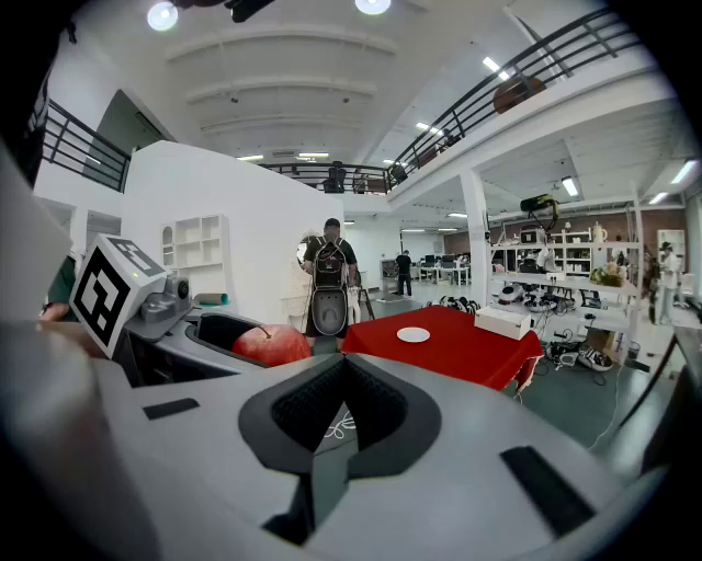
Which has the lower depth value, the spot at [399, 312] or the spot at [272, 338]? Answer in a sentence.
Of the spot at [399, 312] and the spot at [272, 338], the camera is closer to the spot at [272, 338].

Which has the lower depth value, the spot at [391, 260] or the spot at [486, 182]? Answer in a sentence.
Of the spot at [391, 260] and the spot at [486, 182], the camera is closer to the spot at [486, 182].

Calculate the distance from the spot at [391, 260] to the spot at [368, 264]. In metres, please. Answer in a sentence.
The actual distance between the spot at [391, 260] and the spot at [368, 264] is close to 0.76 metres.

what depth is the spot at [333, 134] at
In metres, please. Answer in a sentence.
In this image, the depth of the spot at [333, 134] is roughly 4.98 metres.

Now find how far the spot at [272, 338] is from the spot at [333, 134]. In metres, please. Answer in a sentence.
The distance from the spot at [333, 134] to the spot at [272, 338] is 7.17 metres.

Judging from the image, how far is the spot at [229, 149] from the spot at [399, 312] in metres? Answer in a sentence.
Measured point to point, the spot at [229, 149] and the spot at [399, 312] are 8.31 metres apart.

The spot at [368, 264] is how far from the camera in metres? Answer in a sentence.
Relative to the camera, the spot at [368, 264] sits at a depth of 5.26 metres.

